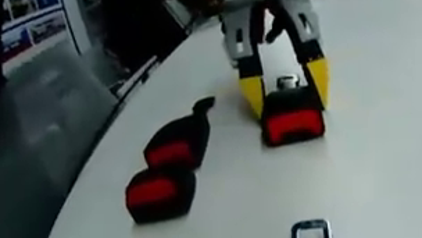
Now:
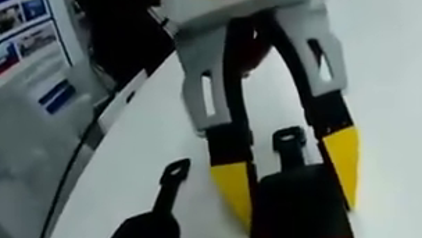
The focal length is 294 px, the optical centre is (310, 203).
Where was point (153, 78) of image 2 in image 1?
[167, 60]
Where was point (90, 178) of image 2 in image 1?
[124, 121]
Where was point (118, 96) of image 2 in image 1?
[131, 79]
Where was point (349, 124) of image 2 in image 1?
[321, 57]
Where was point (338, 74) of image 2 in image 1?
[315, 31]
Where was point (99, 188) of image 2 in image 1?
[134, 124]
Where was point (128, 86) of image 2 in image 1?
[140, 71]
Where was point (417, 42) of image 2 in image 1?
[392, 30]
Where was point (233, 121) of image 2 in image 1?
[254, 56]
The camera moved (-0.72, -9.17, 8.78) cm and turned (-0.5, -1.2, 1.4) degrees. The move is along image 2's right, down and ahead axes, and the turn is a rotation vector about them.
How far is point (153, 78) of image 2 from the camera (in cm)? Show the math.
Match in image 1: (167, 60)
Lens distortion: too large to triangulate
Depth ≈ 55.3 cm
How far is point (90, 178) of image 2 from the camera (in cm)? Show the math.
Match in image 1: (124, 121)
Lens distortion: too large to triangulate
Depth ≈ 28.9 cm
